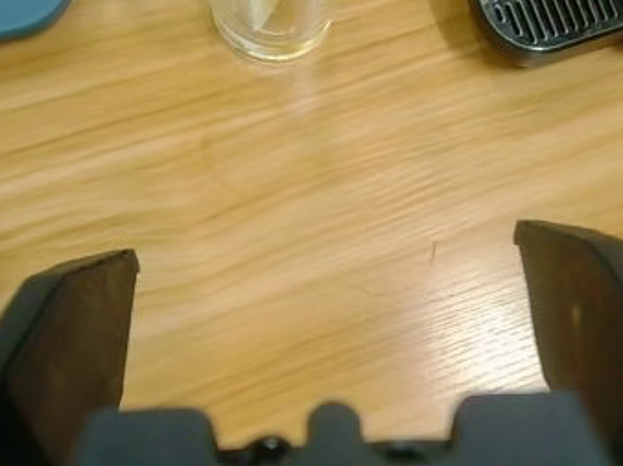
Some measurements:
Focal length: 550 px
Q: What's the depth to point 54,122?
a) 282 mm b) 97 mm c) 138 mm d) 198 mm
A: a
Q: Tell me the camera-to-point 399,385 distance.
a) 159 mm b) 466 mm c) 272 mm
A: c
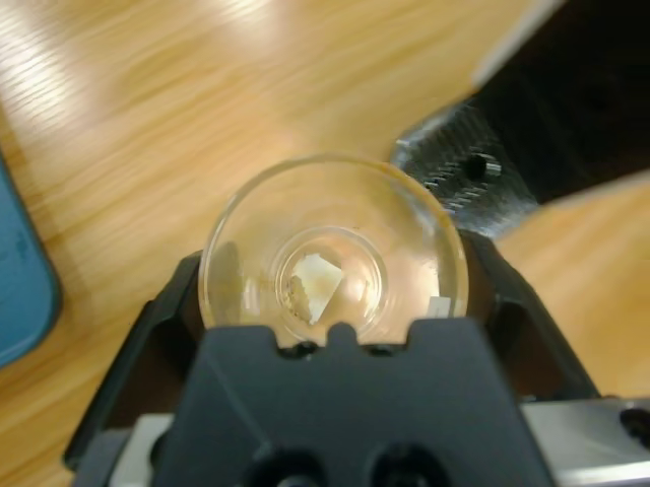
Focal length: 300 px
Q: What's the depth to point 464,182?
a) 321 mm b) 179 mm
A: b
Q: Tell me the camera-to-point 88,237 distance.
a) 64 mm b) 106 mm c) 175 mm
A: c
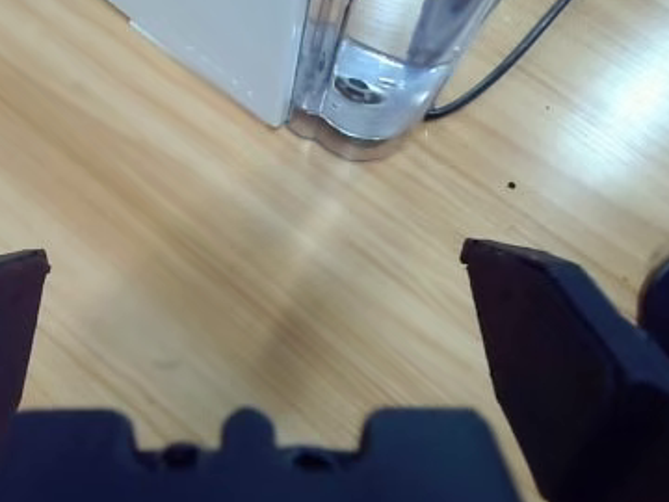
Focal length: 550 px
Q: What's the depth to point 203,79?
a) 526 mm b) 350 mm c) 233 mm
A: b
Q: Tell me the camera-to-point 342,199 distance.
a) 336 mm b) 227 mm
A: a
